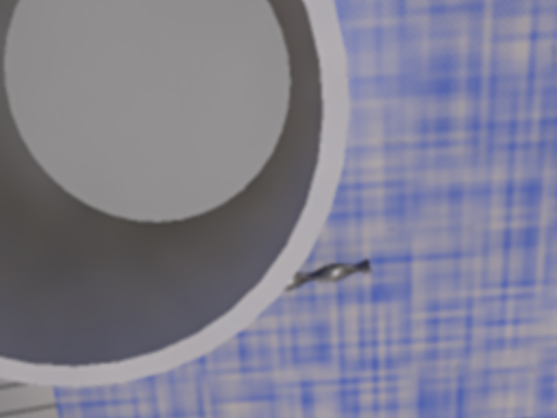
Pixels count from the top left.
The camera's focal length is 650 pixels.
What's the depth to the mug at <44, 107> in millimetres? -> 148
How distant is point <229, 140> from the mug at <44, 107> in millimetres? -> 42
What depth does the camera see point <405, 179> at in millimetres? -> 159
In this picture, how far from the camera is point <57, 175> in millimetres? -> 151
